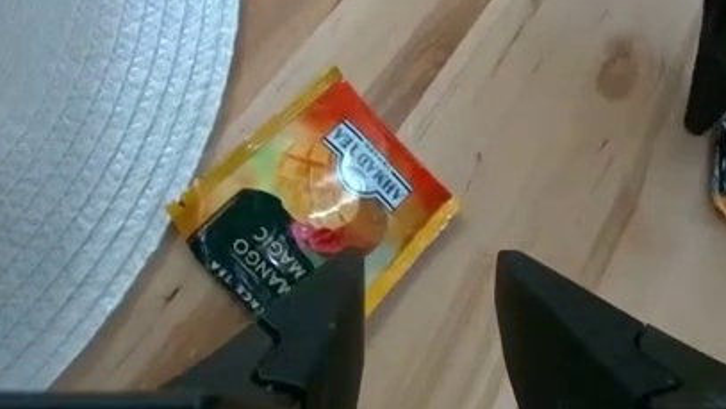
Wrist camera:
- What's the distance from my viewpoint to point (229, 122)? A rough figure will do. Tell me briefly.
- About 18 centimetres.
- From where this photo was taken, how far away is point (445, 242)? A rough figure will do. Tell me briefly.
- Close to 20 centimetres.
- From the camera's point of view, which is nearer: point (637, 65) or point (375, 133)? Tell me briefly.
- Point (375, 133) is nearer the lens.
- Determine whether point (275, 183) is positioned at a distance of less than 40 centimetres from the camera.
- Yes
